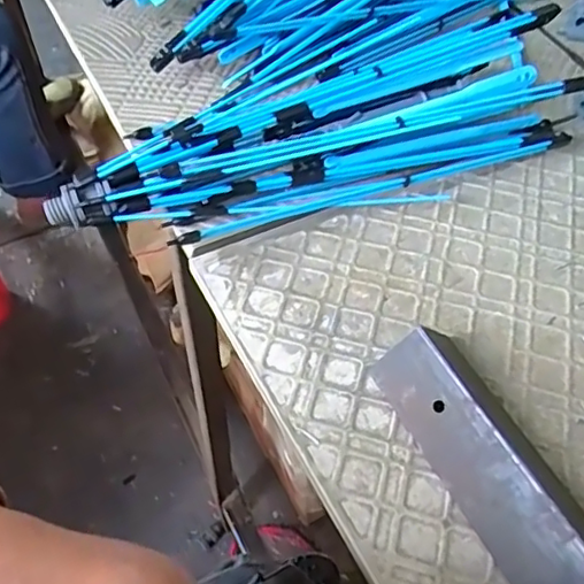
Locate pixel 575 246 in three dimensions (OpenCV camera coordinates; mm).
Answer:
(169, -27, 381)

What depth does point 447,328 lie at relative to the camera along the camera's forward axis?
341mm

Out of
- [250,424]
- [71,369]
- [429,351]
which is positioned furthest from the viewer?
[71,369]

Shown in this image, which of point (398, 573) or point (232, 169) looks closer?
point (398, 573)

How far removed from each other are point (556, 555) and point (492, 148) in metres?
0.248

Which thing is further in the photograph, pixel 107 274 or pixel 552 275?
pixel 107 274

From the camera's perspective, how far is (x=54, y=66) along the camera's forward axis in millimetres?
1913

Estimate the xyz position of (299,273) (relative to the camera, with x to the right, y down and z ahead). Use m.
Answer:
(0.004, -0.011, 0.362)

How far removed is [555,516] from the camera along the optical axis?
0.840 feet

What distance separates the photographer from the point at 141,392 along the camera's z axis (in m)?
1.168

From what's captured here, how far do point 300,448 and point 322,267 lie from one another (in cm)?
11.1

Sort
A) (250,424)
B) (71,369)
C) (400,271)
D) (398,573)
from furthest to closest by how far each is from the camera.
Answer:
1. (71,369)
2. (250,424)
3. (400,271)
4. (398,573)

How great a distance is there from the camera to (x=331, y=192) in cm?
38.7

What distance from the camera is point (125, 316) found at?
4.134 ft

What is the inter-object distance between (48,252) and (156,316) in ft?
1.159

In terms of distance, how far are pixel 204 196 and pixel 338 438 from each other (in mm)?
158

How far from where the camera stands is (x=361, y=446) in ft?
0.983

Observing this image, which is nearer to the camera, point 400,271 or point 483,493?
point 483,493

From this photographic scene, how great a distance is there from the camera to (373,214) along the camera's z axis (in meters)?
0.391

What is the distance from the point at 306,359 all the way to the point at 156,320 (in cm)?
87.9

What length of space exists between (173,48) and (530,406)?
325 millimetres

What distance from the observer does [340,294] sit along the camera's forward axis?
1.160 feet

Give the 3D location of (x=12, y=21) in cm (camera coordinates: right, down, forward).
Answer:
(-42.1, -40.7, 95.6)
